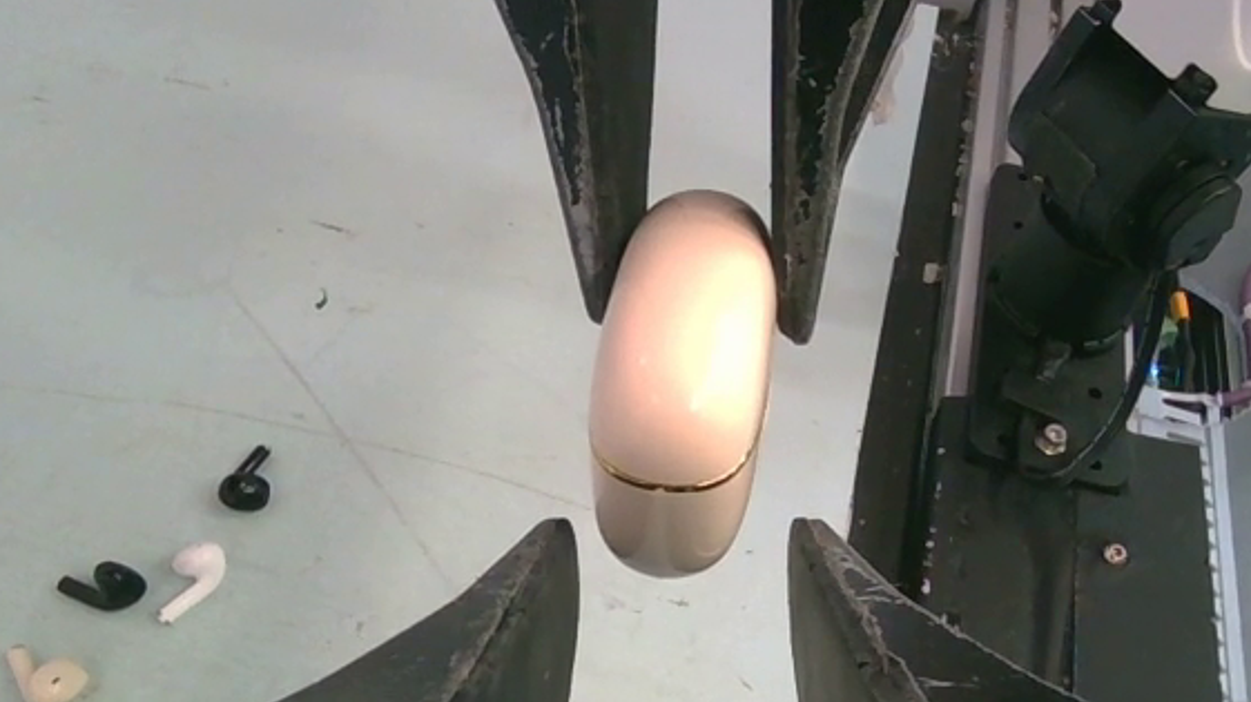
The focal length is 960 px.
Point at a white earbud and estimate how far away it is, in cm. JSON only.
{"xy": [52, 683], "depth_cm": 31.7}
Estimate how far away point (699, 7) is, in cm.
60.0
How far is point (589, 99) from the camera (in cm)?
12.2
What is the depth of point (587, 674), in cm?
34.8
